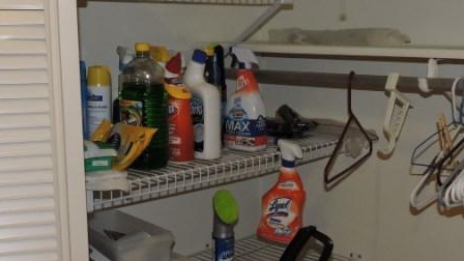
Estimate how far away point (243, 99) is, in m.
1.97
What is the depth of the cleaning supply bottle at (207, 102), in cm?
189.7
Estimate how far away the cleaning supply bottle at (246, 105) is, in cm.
200.9
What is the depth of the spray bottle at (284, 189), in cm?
196.0
